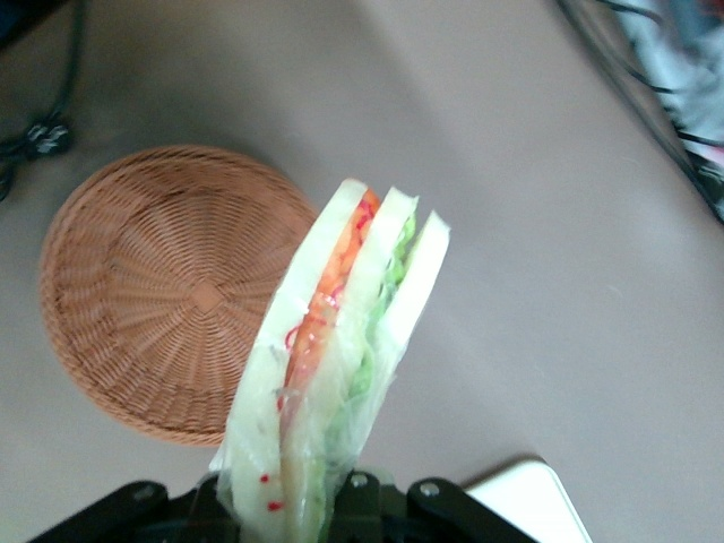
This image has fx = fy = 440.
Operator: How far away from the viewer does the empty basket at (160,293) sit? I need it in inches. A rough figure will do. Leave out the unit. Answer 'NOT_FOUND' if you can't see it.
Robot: 18
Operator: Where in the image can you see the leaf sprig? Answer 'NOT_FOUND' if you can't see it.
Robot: NOT_FOUND
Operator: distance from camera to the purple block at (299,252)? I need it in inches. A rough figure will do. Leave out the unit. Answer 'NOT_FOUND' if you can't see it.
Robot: NOT_FOUND
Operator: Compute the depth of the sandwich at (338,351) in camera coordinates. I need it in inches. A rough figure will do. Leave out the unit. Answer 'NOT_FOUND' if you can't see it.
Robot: 5
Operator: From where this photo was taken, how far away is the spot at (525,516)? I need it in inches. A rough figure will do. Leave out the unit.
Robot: 20
